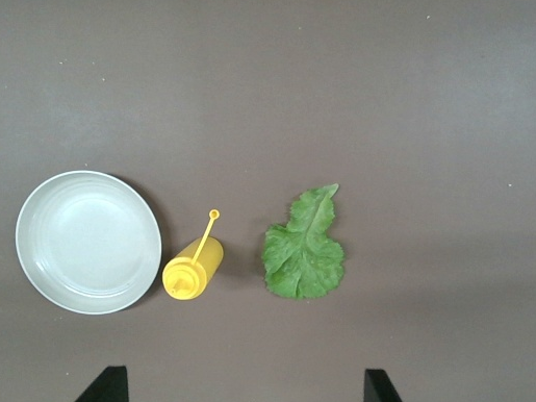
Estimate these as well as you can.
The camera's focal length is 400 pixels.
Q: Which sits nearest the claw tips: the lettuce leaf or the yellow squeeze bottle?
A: The yellow squeeze bottle.
